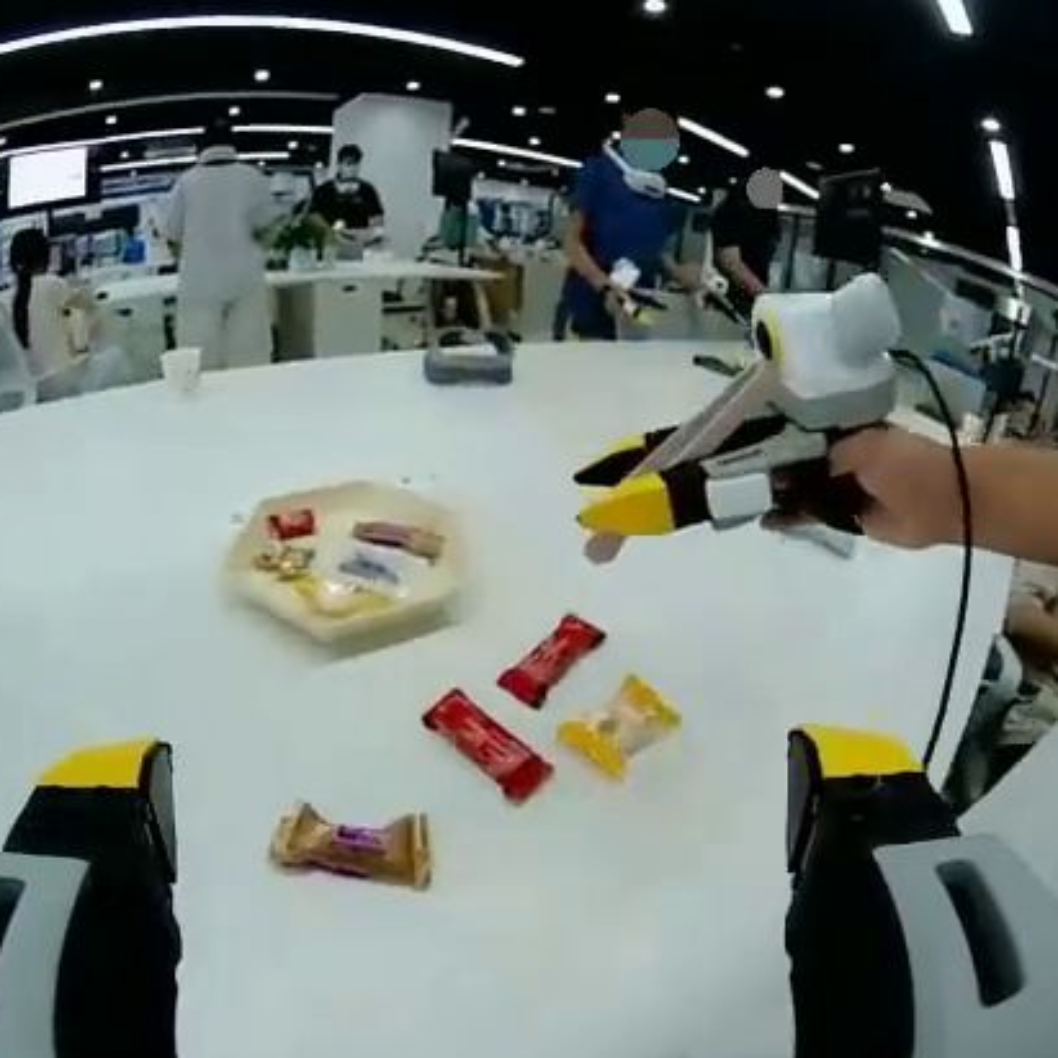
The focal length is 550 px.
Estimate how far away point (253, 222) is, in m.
1.967
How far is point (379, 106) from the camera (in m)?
4.735
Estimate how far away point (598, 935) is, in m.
0.199
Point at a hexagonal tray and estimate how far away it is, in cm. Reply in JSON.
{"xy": [343, 505], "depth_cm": 53.5}
